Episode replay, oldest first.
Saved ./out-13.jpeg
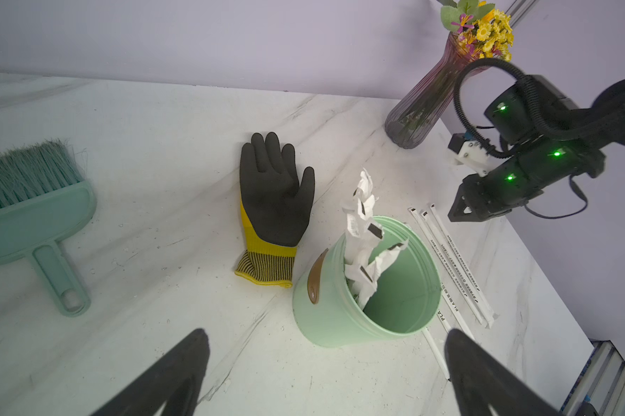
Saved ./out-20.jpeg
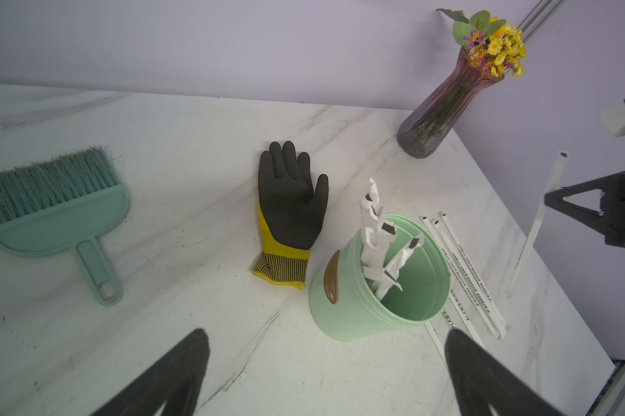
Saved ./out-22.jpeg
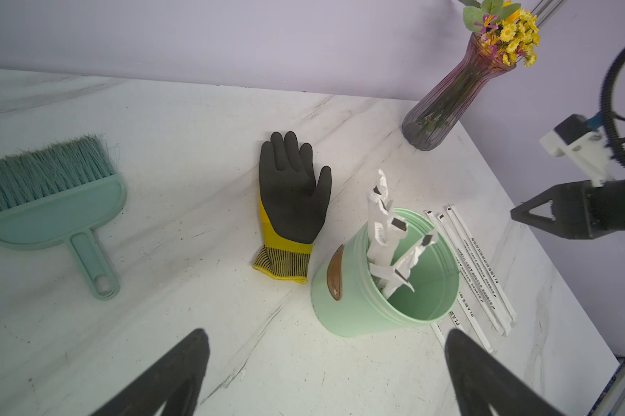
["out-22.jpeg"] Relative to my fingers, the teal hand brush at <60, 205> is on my left.
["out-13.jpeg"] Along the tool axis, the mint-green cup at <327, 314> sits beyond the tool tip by 9.9 centimeters.
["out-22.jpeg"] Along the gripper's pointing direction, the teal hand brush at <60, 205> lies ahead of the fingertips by 17.6 centimeters.
